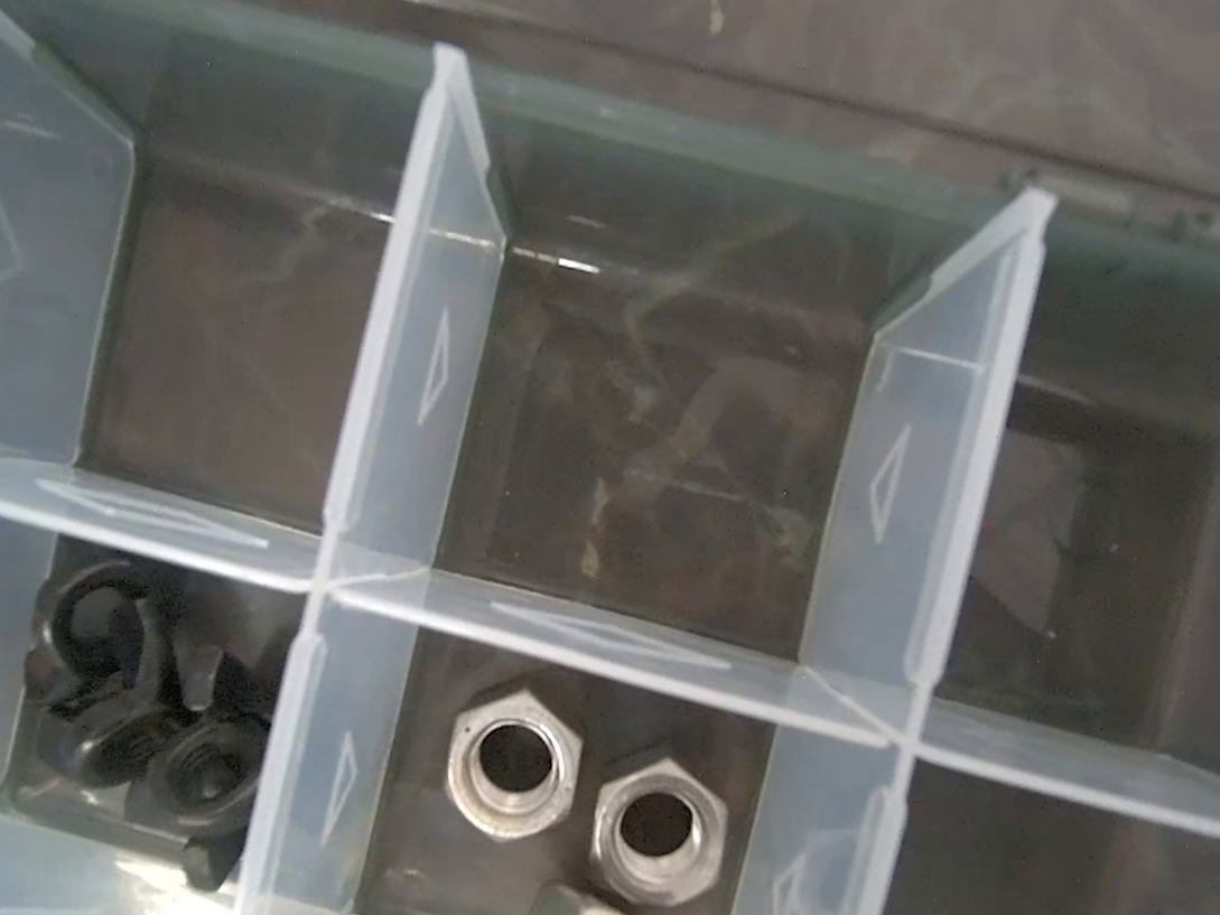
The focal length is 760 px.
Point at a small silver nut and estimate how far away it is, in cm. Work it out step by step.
Pixel: (659, 856)
Edges: (595, 822), (724, 839)
Size in the image = √((724 - 595)² + (839 - 822)²) = 130 px
True size ≈ 2.3 cm
Distance = focal length · true size / size in the image = 760 · 2.3 / 130 = 13.4 cm
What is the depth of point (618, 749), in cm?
14.7
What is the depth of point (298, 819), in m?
0.101
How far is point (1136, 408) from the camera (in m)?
0.141
